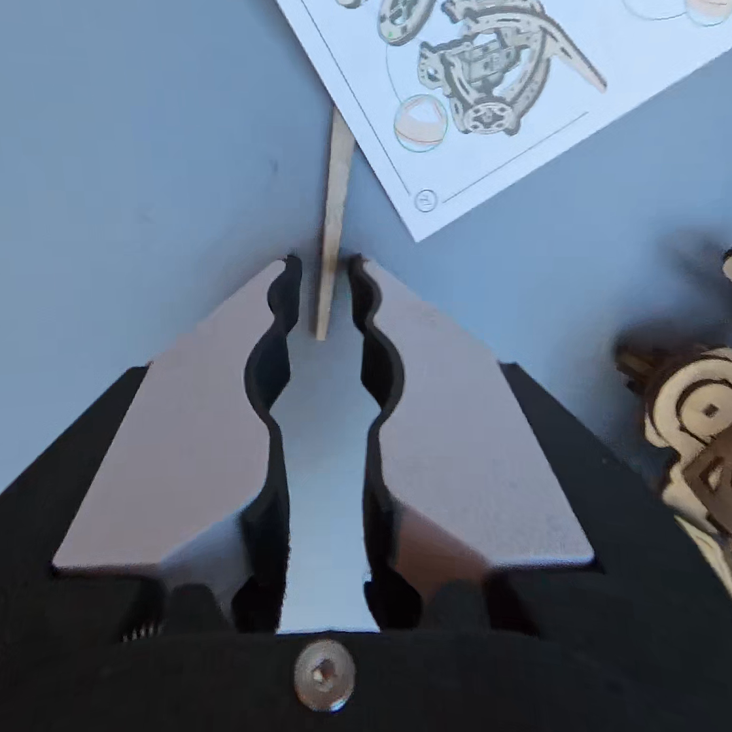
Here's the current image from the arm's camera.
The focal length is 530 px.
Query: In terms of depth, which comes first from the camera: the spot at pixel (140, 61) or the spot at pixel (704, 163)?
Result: the spot at pixel (140, 61)
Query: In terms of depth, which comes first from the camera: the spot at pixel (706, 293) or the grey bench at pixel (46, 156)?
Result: the grey bench at pixel (46, 156)
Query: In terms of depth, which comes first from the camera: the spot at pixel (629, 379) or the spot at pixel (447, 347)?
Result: the spot at pixel (447, 347)
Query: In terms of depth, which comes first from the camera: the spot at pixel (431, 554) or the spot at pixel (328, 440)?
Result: the spot at pixel (431, 554)
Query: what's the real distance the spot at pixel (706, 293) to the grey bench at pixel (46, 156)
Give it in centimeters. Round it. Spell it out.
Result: twenty centimetres
